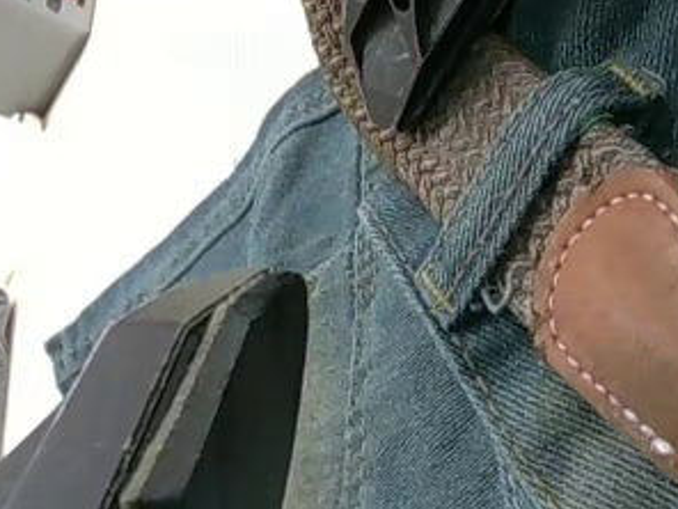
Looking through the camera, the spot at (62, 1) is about 67.7 cm away.
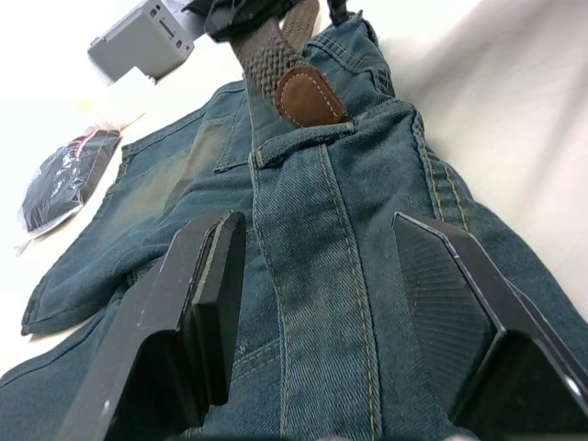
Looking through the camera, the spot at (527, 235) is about 13.3 cm away.
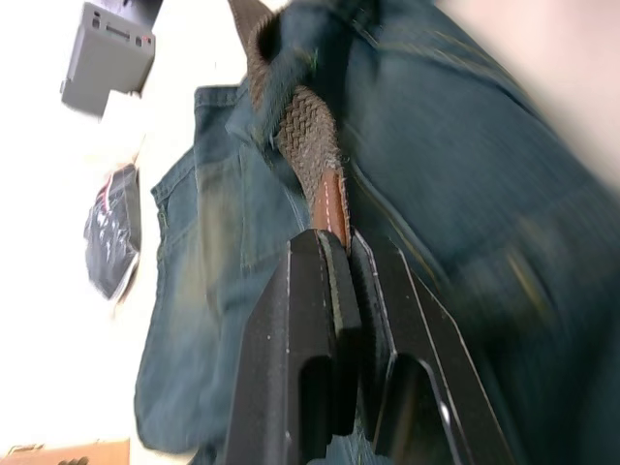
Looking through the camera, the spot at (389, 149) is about 14.4 cm away.
